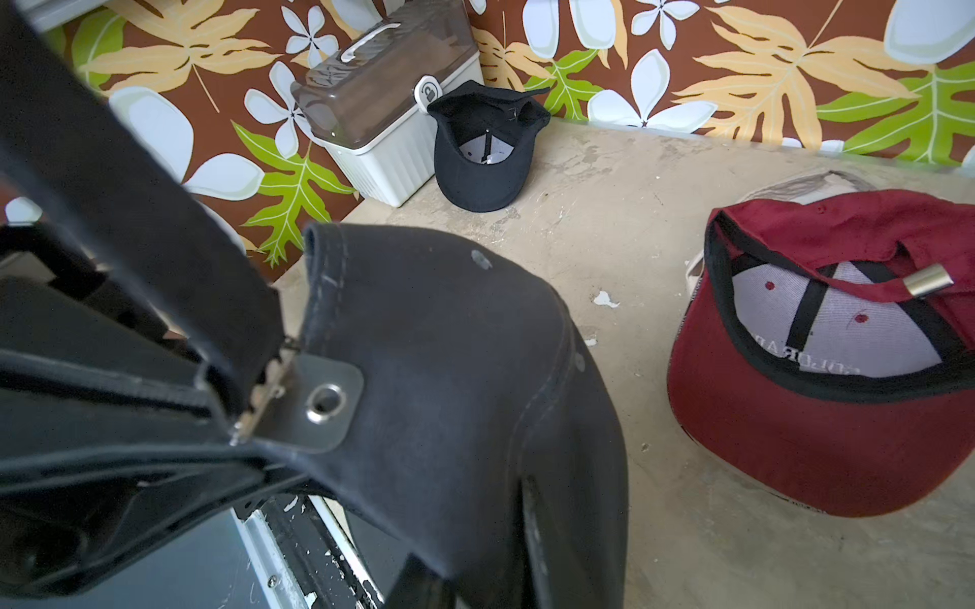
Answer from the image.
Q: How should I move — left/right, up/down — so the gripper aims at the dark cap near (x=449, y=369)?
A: left by 1.0cm / up by 3.7cm
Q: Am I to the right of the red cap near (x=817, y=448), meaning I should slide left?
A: no
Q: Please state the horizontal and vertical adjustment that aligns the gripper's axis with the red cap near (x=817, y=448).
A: right by 24.4cm / down by 11.4cm
